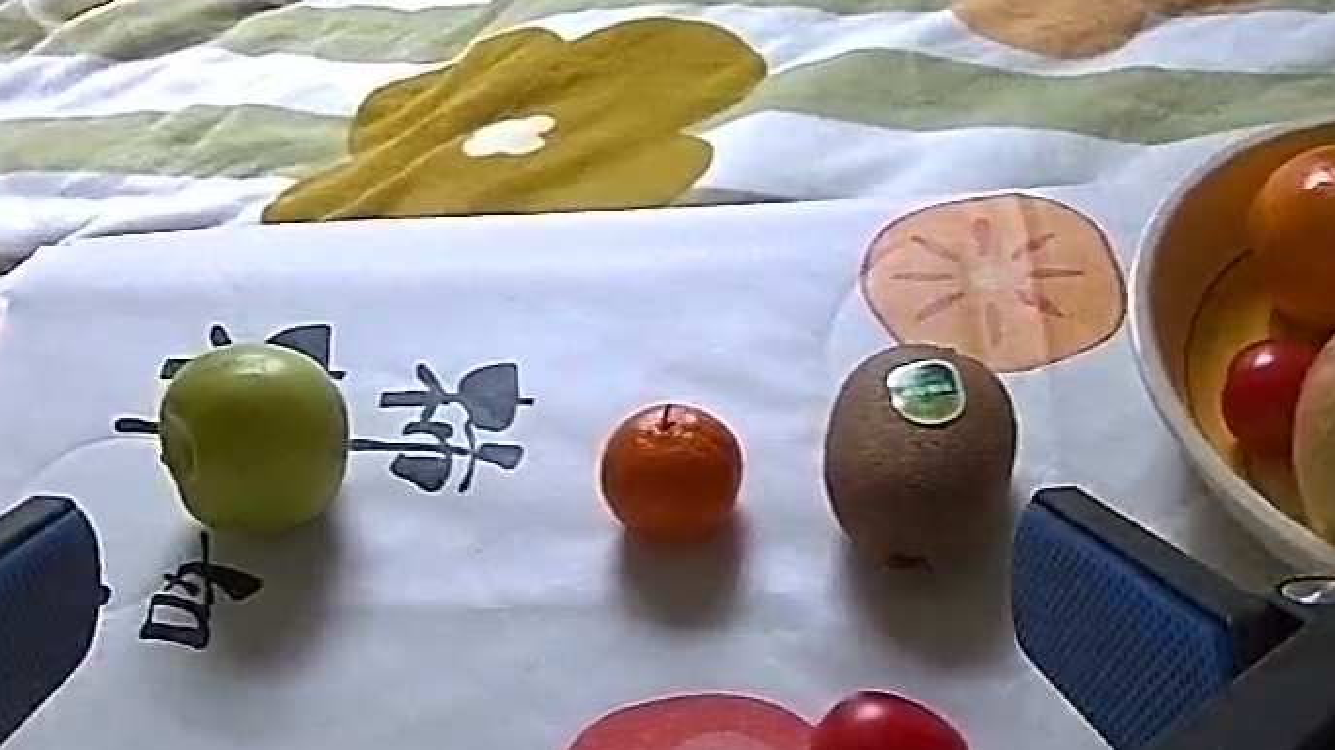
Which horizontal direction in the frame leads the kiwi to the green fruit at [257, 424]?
Left.
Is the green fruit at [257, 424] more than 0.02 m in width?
Yes.
